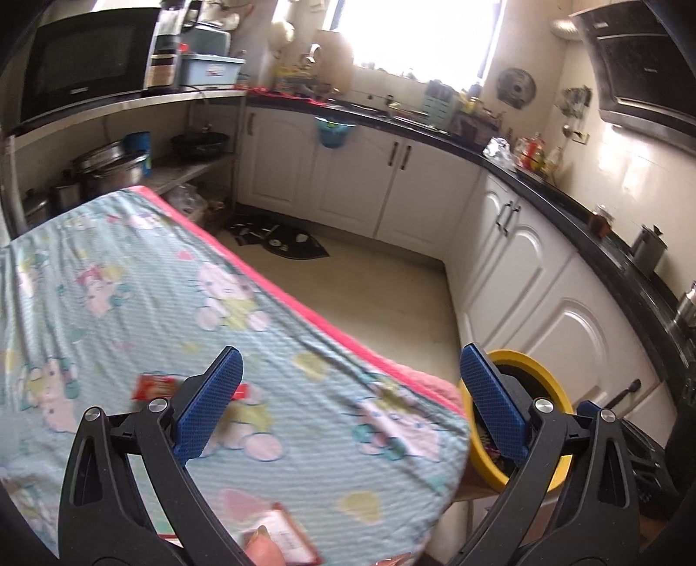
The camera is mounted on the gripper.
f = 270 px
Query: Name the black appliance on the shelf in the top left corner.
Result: a microwave oven
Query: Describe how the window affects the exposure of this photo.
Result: The window is overexposed and washed out to white.
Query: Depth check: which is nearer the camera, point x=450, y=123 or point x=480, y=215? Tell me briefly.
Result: Point x=480, y=215, it seems.
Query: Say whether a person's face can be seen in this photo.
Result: No, none is visible.
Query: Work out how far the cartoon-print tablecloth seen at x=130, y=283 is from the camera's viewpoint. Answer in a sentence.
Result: The cartoon-print tablecloth seen at x=130, y=283 sits about 0.26 m away.
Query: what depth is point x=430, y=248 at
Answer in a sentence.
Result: I'd estimate 1.46 m.
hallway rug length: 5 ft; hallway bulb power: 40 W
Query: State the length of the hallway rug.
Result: 5 ft
